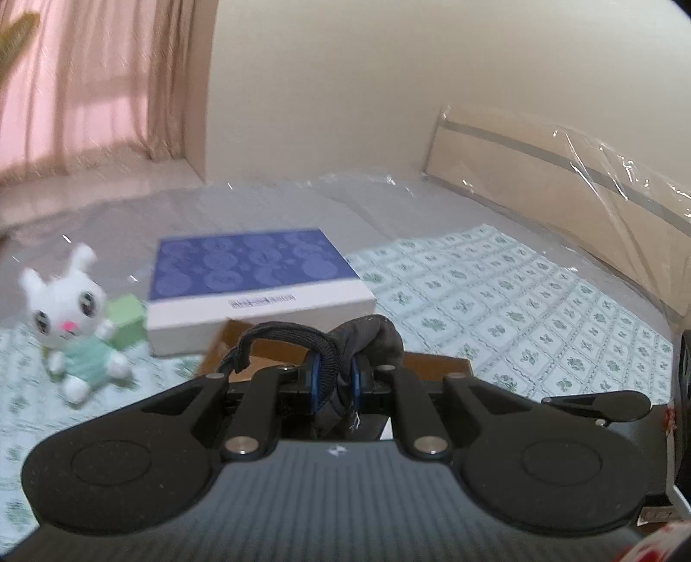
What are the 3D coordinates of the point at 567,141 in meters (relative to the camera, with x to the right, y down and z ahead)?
(1.002, -0.574, 1.045)

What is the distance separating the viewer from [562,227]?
3.705 feet

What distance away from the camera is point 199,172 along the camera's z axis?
1232mm

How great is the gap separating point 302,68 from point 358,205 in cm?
63.7

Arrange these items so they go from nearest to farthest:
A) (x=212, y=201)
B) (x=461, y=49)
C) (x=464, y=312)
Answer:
(x=464, y=312) < (x=212, y=201) < (x=461, y=49)

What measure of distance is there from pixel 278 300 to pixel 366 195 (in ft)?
2.597

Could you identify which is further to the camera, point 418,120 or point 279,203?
point 418,120

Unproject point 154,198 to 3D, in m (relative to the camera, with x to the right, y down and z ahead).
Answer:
(-0.599, -0.249, 0.924)

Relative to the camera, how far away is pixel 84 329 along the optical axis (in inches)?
12.15

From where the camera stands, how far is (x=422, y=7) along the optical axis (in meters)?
1.188

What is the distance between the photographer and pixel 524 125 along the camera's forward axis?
1.213 meters

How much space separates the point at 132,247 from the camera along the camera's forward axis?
25.99 inches

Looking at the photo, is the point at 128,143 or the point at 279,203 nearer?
the point at 279,203

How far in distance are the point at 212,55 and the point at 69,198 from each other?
787 millimetres

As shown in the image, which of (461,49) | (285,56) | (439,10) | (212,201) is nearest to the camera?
(212,201)

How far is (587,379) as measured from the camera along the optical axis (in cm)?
45.2

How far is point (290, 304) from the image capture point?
474 millimetres

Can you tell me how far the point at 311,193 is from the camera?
1.108 meters

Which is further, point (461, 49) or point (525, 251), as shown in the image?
point (461, 49)

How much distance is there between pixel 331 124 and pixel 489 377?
1.215 metres

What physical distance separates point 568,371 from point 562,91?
1290 mm

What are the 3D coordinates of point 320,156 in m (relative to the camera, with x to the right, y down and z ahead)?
(-0.068, -0.517, 1.360)

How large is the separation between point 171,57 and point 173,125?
0.401 metres
